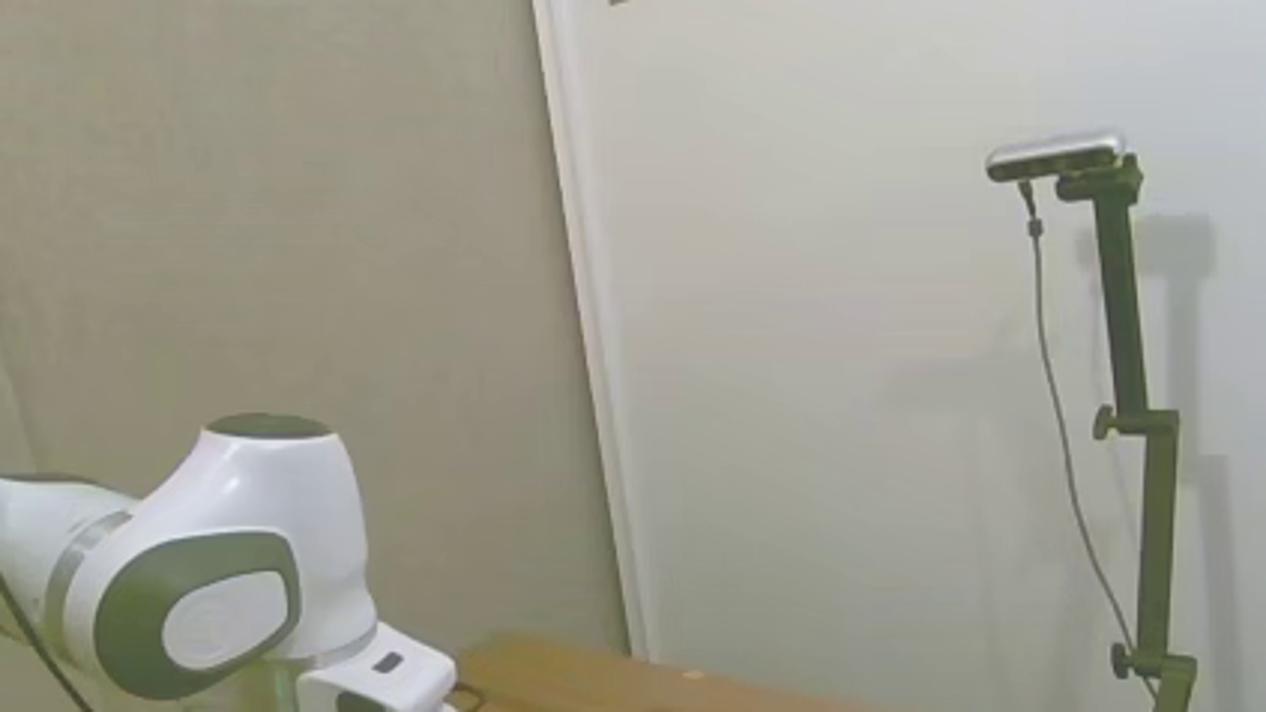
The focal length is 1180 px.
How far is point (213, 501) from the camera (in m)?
0.616
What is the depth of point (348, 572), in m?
0.679
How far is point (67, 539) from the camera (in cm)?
60.9
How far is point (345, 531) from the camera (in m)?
0.671
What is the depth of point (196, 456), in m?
0.636
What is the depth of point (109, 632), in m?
0.573
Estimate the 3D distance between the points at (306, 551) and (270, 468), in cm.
5.2
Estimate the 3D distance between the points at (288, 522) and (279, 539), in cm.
1.4
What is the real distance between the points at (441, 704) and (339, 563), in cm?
11.0
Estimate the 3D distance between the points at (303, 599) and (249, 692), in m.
0.079
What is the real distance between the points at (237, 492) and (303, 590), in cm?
6.8
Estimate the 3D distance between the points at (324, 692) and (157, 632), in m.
0.120
